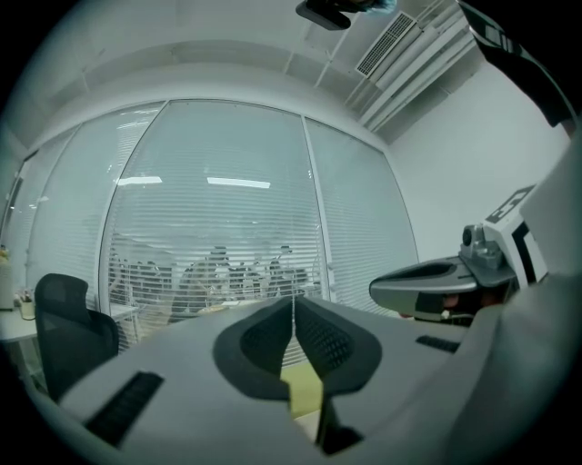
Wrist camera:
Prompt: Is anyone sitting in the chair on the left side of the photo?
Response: No, it is empty.

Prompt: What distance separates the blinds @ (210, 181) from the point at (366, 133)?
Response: 174.9 centimetres

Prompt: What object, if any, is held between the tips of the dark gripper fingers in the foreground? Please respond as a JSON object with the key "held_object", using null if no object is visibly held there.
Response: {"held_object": null}

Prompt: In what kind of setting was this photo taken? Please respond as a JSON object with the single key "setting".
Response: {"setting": "indoor office or laboratory room"}

